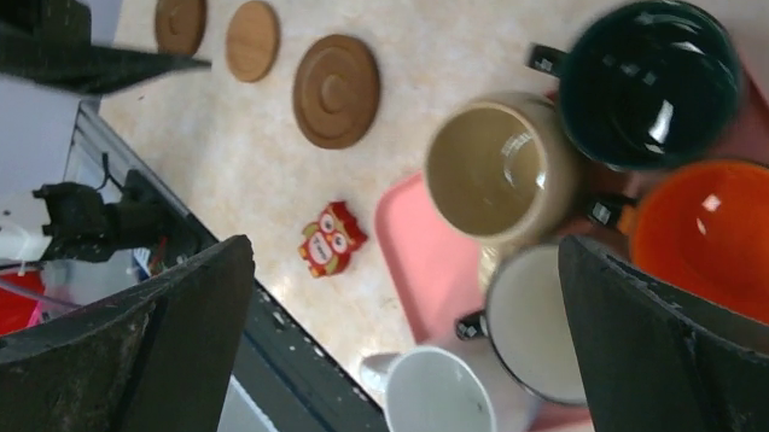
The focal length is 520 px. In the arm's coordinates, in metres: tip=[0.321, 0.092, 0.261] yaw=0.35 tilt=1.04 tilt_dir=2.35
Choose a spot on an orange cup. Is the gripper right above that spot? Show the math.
Orange cup: at (733, 233)
Spot straight below the gripper: (590, 218)
Gap right in the image ≈ 0.067 m
Gap up in the image ≈ -0.009 m
Image right, in the arm's axes = (cos(yaw), sin(yaw)) = (cos(0.35), sin(0.35)) = (0.939, 0.343)
Image up, in the arm's axes = (-sin(yaw), cos(yaw)) = (-0.343, 0.939)
Move = gap right × image right + gap up × image up = 0.067 × (0.939, 0.343) + (-0.009) × (-0.343, 0.939) = (0.066, 0.015) m
Target = tip + move = (0.321, 0.092) + (0.066, 0.015) = (0.387, 0.107) m
Distance to move = √(0.066² + 0.015²) = 0.068 m
Lined up (within 0.02 m)? 0.068 ≥ 0.02, so no
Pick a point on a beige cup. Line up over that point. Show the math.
Beige cup: at (502, 157)
Spot straight below the gripper: (590, 218)
Gap right in the image ≈ -0.067 m
Gap up in the image ≈ 0.037 m
Image right, in the arm's axes = (cos(yaw), sin(yaw)) = (cos(0.35), sin(0.35)) = (0.939, 0.343)
Image up, in the arm's axes = (-sin(yaw), cos(yaw)) = (-0.343, 0.939)
Move = gap right × image right + gap up × image up = -0.067 × (0.939, 0.343) + 0.037 × (-0.343, 0.939) = (-0.076, 0.012) m
Target = tip + move = (0.321, 0.092) + (-0.076, 0.012) = (0.245, 0.104) m
Distance to move = √((-0.076)² + 0.012²) = 0.077 m
Already lined up (within 0.02 m)? 0.077 ≥ 0.02, so no
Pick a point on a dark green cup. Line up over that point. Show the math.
Dark green cup: at (651, 91)
Spot straight below the gripper: (590, 218)
Gap right in the image ≈ 0.022 m
Gap up in the image ≈ 0.079 m
Image right, in the arm's axes = (cos(yaw), sin(yaw)) = (cos(0.35), sin(0.35)) = (0.939, 0.343)
Image up, in the arm's axes = (-sin(yaw), cos(yaw)) = (-0.343, 0.939)
Move = gap right × image right + gap up × image up = 0.022 × (0.939, 0.343) + 0.079 × (-0.343, 0.939) = (-0.006, 0.082) m
Target = tip + move = (0.321, 0.092) + (-0.006, 0.082) = (0.315, 0.174) m
Distance to move = √((-0.006)² + 0.082²) = 0.082 m
Already lined up (within 0.02 m)? 0.082 ≥ 0.02, so no
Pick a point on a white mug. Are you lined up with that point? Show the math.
White mug: at (459, 410)
Spot straight below the gripper: (590, 218)
Gap right in the image ≈ -0.093 m
Gap up in the image ≈ -0.135 m
Image right, in the arm's axes = (cos(yaw), sin(yaw)) = (cos(0.35), sin(0.35)) = (0.939, 0.343)
Image up, in the arm's axes = (-sin(yaw), cos(yaw)) = (-0.343, 0.939)
Move = gap right × image right + gap up × image up = -0.093 × (0.939, 0.343) + (-0.135) × (-0.343, 0.939) = (-0.041, -0.159) m
Target = tip + move = (0.321, 0.092) + (-0.041, -0.159) = (0.280, -0.067) m
Distance to move = √((-0.041)² + (-0.159)²) = 0.164 m
Lined up (within 0.02 m)? 0.164 ≥ 0.02, so no
